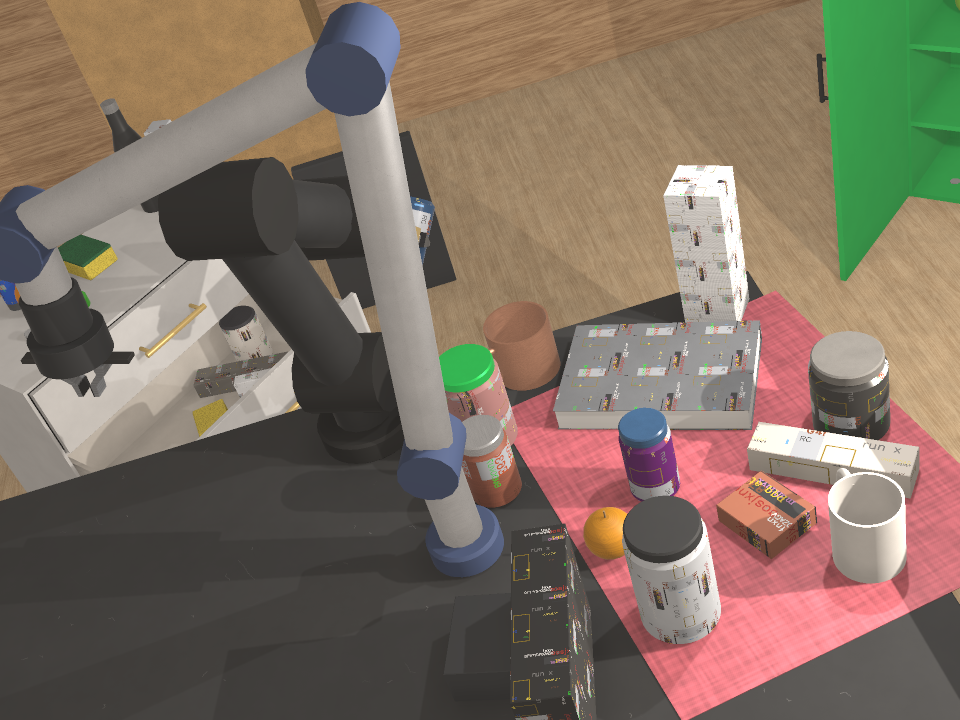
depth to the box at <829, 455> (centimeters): 138
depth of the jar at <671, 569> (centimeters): 120
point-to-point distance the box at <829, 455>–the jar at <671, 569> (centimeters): 30
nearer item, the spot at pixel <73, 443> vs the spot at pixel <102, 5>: spot at pixel <73, 443>
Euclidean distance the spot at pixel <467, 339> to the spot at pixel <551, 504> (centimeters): 160
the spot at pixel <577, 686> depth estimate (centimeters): 115
